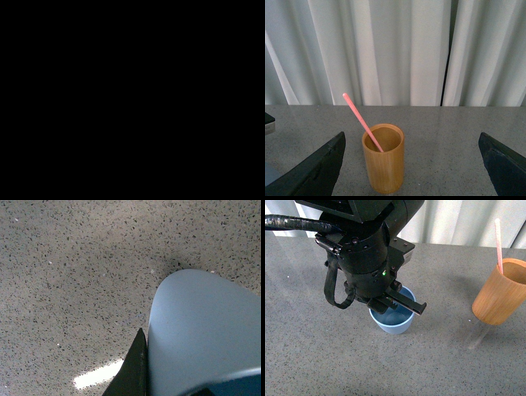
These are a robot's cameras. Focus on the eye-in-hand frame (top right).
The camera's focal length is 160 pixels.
left or right the holder seen at [382, 158]: left
camera depth of the holder seen at [382, 158] (inches): 11
